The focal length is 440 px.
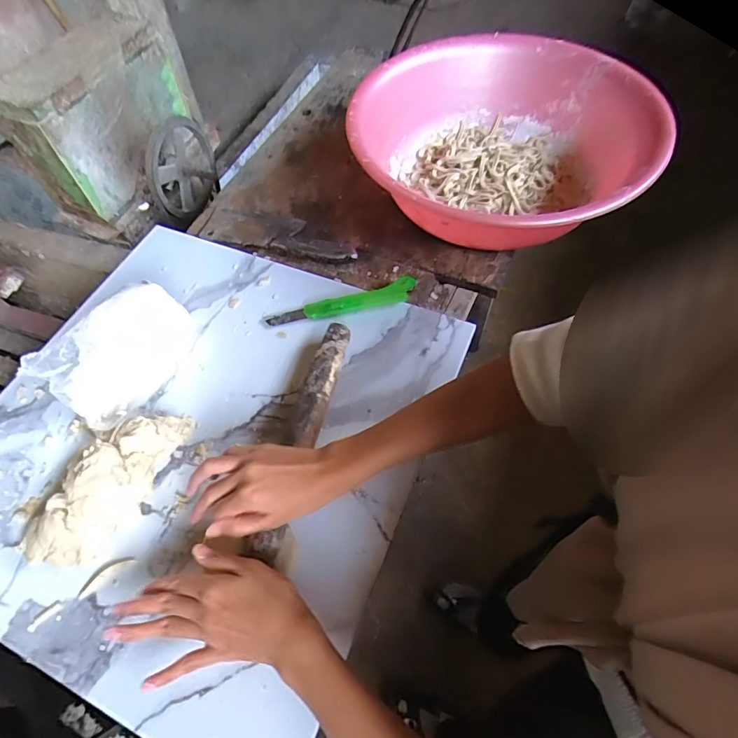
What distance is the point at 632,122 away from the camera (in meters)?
0.637

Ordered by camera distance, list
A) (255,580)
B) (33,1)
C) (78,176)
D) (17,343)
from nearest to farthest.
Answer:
1. (255,580)
2. (78,176)
3. (17,343)
4. (33,1)

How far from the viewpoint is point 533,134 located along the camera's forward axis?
2.413 ft

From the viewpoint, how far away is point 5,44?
136.1 cm

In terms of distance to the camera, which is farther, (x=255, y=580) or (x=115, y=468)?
(x=115, y=468)

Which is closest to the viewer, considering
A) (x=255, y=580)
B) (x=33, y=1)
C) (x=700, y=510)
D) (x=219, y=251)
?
(x=700, y=510)

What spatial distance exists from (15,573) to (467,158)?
759mm

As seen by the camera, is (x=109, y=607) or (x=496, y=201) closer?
(x=109, y=607)

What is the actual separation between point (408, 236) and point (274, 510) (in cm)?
43.0

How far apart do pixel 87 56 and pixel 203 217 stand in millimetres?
435

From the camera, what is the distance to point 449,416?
39.6 centimetres

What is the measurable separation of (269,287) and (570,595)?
491 millimetres

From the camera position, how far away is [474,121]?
0.750 metres

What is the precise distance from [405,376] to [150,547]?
0.320 meters

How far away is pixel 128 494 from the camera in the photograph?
437mm

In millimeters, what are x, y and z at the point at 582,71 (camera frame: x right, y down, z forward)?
(323, -449, 670)

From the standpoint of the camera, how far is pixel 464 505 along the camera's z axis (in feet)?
4.060

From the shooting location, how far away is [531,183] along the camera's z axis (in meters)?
0.662

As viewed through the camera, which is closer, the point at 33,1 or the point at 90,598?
the point at 90,598

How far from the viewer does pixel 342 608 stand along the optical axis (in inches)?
15.85

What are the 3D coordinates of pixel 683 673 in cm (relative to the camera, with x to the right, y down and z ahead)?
(15.2, 14.8, 21.5)

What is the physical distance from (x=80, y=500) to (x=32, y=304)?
3.138ft

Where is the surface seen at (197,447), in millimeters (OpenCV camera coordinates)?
(-188, 86, 486)
